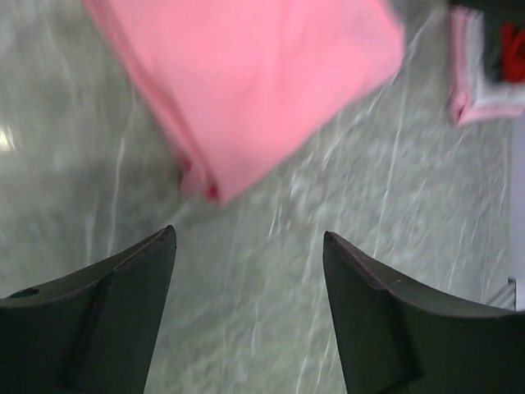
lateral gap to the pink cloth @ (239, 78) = Left 0.4 inches
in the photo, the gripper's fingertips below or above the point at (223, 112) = Below
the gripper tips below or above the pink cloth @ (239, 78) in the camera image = Below
